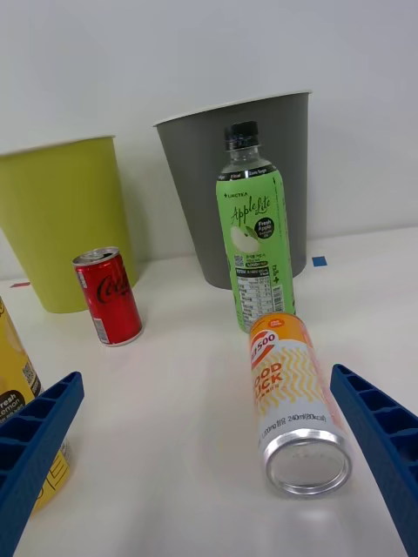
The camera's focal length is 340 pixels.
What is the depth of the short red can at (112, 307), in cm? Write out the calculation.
True span ~ 11.3 cm
Edges: (93, 250), (124, 343)
Span in the image = sqrt((124 - 93)**2 + (343 - 250)**2) = 98 px
Depth = focal length * true span / span in the image = 340 * 11.3 / 98 = 39.2 cm
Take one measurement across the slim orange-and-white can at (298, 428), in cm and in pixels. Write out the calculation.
True span ~ 13.5 cm
Edges: (269, 314), (315, 494)
Span in the image = sqrt((315 - 269)**2 + (494 - 314)**2) = 186 px
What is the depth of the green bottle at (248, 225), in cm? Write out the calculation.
True span ~ 6.0 cm
Edges: (222, 230), (285, 220)
Span in the image = sqrt((285 - 222)**2 + (230 - 220)**2) = 64 px
Depth = focal length * true span / span in the image = 340 * 6.0 / 64 = 31.9 cm
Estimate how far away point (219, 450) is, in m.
0.239
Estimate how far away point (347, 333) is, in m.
0.335
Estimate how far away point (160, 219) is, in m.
0.625
